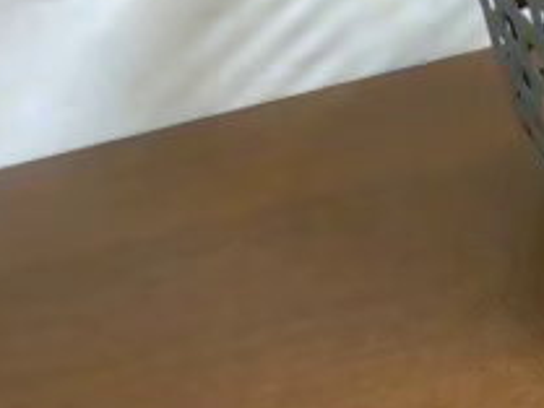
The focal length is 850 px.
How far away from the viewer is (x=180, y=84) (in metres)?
0.639

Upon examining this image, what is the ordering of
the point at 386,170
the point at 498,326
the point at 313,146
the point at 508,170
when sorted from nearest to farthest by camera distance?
the point at 498,326, the point at 508,170, the point at 386,170, the point at 313,146

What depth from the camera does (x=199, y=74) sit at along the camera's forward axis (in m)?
0.634

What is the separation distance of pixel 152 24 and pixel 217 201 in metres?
0.159

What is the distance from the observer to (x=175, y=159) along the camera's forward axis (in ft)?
1.965

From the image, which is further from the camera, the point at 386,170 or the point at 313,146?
the point at 313,146

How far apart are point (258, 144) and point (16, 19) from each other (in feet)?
0.624

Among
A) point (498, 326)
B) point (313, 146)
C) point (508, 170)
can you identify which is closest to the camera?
point (498, 326)

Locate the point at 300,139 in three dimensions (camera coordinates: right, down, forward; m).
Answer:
(0.020, -0.043, 0.570)

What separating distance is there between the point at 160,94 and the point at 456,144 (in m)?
0.241

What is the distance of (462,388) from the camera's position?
0.337m

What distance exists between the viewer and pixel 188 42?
0.623 m

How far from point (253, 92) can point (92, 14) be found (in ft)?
0.401

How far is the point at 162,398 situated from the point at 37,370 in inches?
3.22

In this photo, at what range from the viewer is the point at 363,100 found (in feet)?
1.944

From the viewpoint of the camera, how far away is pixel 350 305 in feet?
1.330

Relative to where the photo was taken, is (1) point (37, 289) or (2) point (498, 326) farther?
(1) point (37, 289)

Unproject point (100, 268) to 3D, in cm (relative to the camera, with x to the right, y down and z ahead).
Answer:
(-9.5, 3.7, 50.7)

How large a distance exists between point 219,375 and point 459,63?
0.312 meters

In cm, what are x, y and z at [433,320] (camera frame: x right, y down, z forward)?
(7.3, 5.3, 37.6)

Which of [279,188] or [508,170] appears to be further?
[279,188]

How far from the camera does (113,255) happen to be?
517 mm

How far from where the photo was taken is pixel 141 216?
54.8 cm
